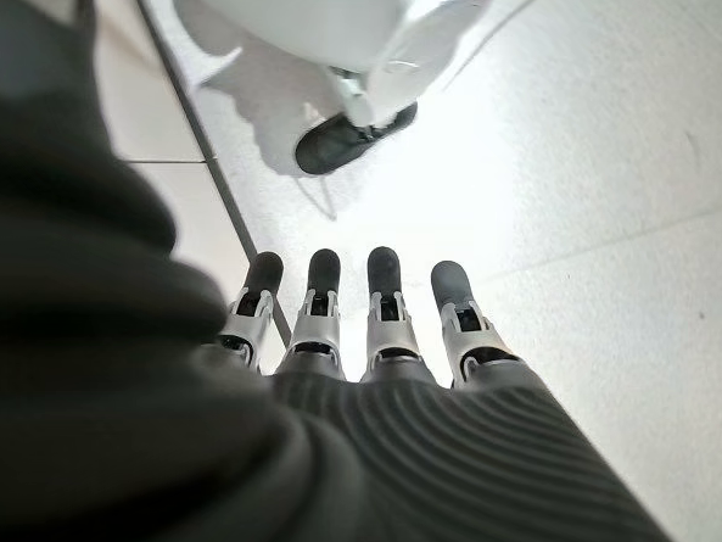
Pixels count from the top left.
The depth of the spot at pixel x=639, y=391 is 23.7 in.
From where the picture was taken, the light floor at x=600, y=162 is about 20.7 in away.
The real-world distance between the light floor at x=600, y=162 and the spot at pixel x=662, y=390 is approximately 14.5 in.
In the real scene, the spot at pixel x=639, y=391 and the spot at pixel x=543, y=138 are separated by 16.5 in, point to point.
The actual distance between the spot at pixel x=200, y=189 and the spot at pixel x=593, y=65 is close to 20.4 in.
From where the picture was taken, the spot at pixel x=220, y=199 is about 17.5 in away.
